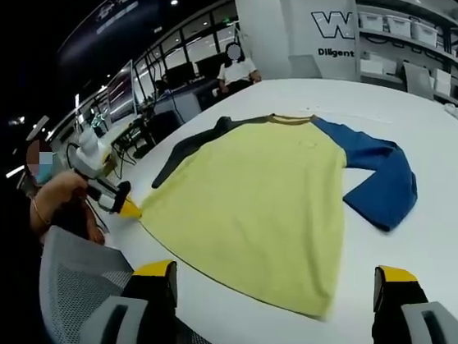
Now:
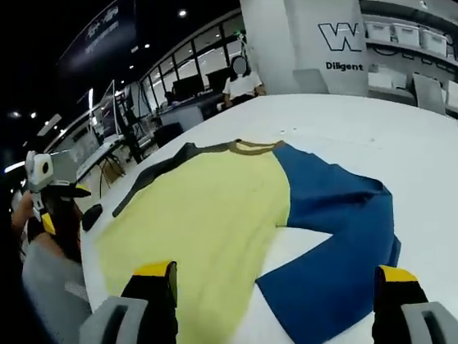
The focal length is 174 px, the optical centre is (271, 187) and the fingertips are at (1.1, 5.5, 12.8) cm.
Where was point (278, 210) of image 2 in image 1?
[340, 157]
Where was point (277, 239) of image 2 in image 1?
[343, 175]
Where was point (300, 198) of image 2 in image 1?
[350, 150]
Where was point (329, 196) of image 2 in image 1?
[367, 149]
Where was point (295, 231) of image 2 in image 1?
[353, 170]
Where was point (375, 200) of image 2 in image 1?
[394, 152]
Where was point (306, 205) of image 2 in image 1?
[355, 154]
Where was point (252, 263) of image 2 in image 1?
[338, 188]
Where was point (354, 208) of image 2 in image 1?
[383, 157]
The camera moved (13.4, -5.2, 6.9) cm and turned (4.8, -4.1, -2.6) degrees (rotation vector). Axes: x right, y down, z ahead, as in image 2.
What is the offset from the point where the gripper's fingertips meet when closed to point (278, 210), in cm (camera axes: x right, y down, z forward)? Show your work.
In image 1: (340, 157)
Lens distortion: too large to triangulate
Estimated depth ~ 21.2 cm
Right of the camera = (x - centre x) * depth / focal length = (278 - 271) * 21.2 / 174 = 0.9 cm
Down from the camera = (y - centre y) * depth / focal length = (210 - 187) * 21.2 / 174 = 2.8 cm
From the fingertips = (right, down, depth) - fingertips = (0.9, 2.8, 21.2) - (1.1, 5.5, 12.8) = (-0.2, -2.7, 8.4) cm
Would the fingertips close on that exact spot? no
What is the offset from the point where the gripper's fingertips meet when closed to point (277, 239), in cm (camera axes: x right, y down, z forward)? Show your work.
In image 1: (343, 175)
Lens distortion: too large to triangulate
Estimated depth ~ 19.2 cm
Right of the camera ~ 0.6 cm
Down from the camera ~ 5.9 cm
From the fingertips = (right, down, depth) - fingertips = (0.6, 5.9, 19.2) - (1.1, 5.5, 12.8) = (-0.5, 0.4, 6.4) cm
Would the fingertips close on that exact spot? no
